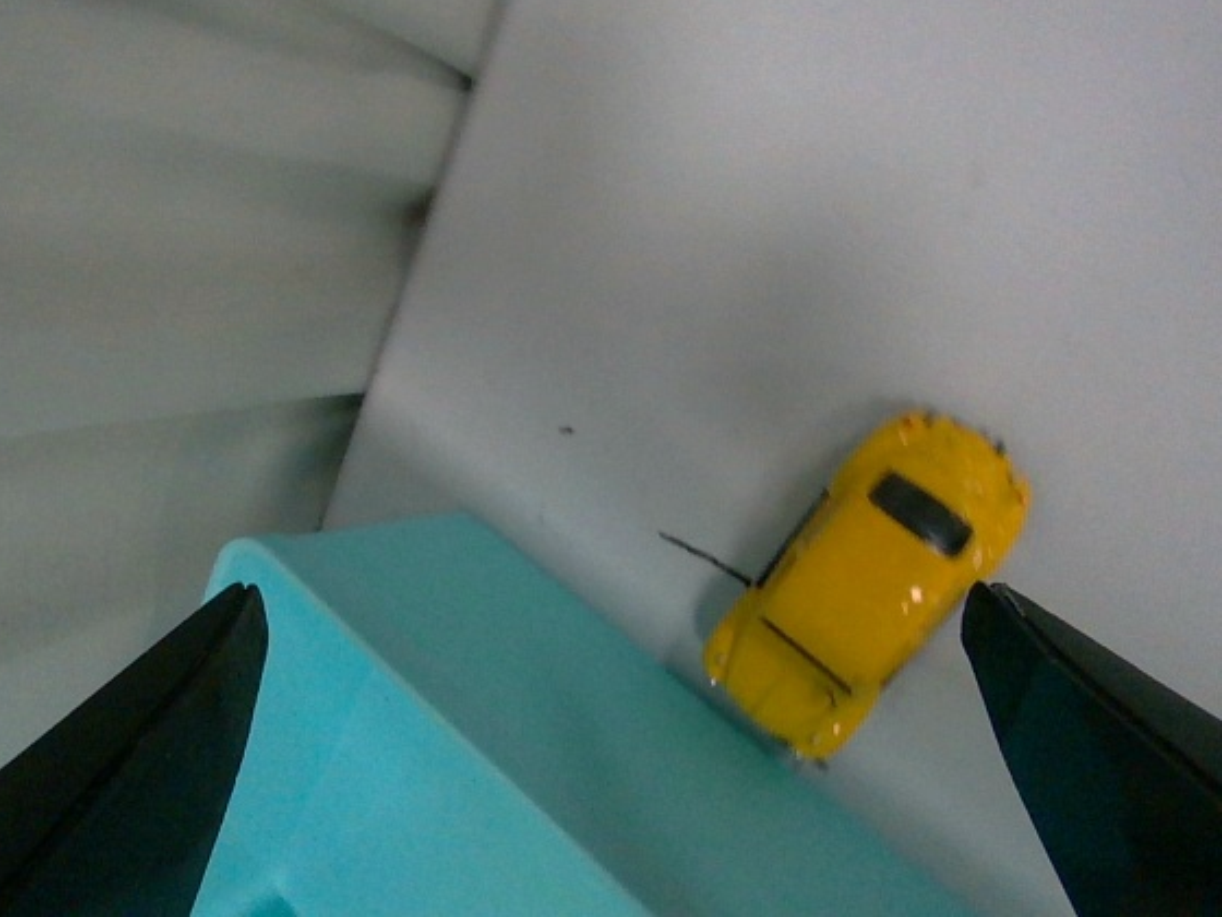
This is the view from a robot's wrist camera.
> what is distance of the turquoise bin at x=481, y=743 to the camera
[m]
0.208 metres.
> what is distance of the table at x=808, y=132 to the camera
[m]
0.259 metres.
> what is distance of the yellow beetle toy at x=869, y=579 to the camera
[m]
0.217 metres.
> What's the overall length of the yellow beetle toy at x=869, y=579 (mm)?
103 millimetres.
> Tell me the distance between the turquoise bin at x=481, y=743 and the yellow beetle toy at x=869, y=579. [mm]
104 millimetres.
